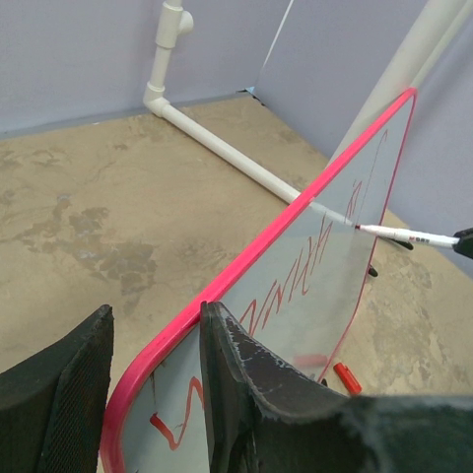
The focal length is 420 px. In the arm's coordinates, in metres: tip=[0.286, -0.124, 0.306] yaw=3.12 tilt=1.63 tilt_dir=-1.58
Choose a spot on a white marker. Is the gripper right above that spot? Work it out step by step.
White marker: pixel (436, 238)
Spot straight below the gripper: below the image
Error right in the image ≈ 0.233 m
Error up in the image ≈ 0.152 m
Image right, in the arm's axes = (cos(yaw), sin(yaw)) = (cos(3.12), sin(3.12)) = (-1.000, 0.022)
Image up, in the arm's axes = (-sin(yaw), cos(yaw)) = (-0.022, -1.000)
Move = error right × image right + error up × image up = 0.233 × (-1.000, 0.022) + 0.152 × (-0.022, -1.000) = (-0.236, -0.147) m
Goal = tip + move = (0.286, -0.124) + (-0.236, -0.147) = (0.050, -0.271) m
Distance to move = √((-0.236)² + (-0.147)²) = 0.278 m
Lined up (within 0.02 m)? 0.278 ≥ 0.02, so no
